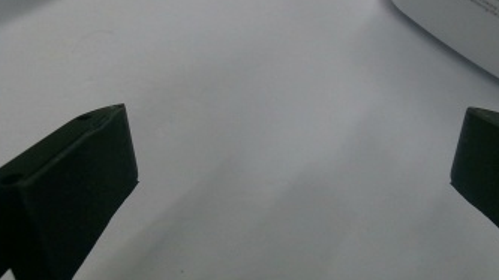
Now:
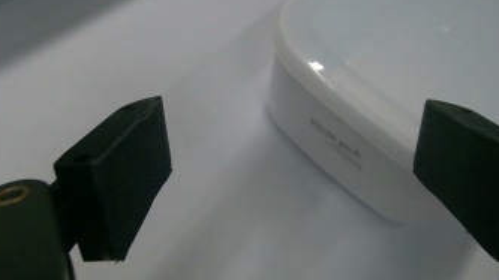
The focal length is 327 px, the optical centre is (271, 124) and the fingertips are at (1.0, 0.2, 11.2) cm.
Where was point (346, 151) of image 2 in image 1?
out of view
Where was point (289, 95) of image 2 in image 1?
out of view
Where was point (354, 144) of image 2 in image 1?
out of view
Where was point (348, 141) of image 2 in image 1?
out of view
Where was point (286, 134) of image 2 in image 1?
[405, 12]
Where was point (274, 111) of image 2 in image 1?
out of view
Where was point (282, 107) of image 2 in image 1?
out of view
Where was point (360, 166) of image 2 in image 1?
out of view
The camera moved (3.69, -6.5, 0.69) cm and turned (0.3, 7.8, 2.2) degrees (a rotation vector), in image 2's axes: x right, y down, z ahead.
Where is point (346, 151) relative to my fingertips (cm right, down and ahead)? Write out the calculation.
Same point in image 1: out of view, so can't triangulate
Estimated depth ≈ 14.0 cm
Right of the camera = (x − centre x) × depth ÷ focal length = (346 − 271) × 14.0 ÷ 327 = 3.2 cm
Down from the camera = (y − centre y) × depth ÷ focal length = (151 − 124) × 14.0 ÷ 327 = 1.2 cm
Offset = (right, down, depth) − fingertips = (3.2, 1.2, 14.0) − (1.0, 0.2, 11.2) = (2.2, 1.0, 2.8) cm
If I closed now, would that point be between the fingertips? no
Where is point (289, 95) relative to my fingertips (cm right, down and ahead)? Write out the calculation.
Same point in image 1: out of view, so can't triangulate
Estimated depth ≈ 14.1 cm
Right of the camera = (x − centre x) × depth ÷ focal length = (289 − 271) × 14.1 ÷ 327 = 0.8 cm
Down from the camera = (y − centre y) × depth ÷ focal length = (95 − 124) × 14.1 ÷ 327 = -1.3 cm
Offset = (right, down, depth) − fingertips = (0.8, -1.3, 14.1) − (1.0, 0.2, 11.2) = (-0.2, -1.5, 2.9) cm
If I closed now, would that point be between the fingertips? no
